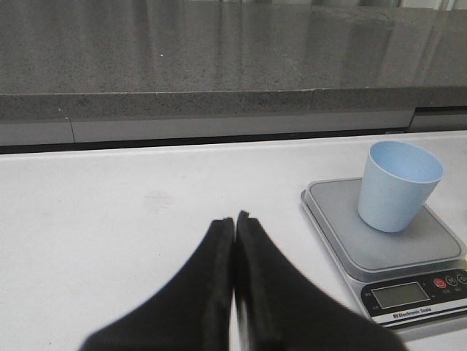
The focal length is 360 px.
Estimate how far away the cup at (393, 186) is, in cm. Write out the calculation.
Physical span ≈ 10.1 cm
Endpoints: (373, 227), (414, 146)
Span in pixels = √((414 - 373)² + (227 - 146)²) = 91 px
Depth = focal length · physical span / span in pixels = 360 · 10.1 / 91 = 40.0 cm
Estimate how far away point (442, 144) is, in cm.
65.0
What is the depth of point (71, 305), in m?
0.350
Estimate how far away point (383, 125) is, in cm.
67.0
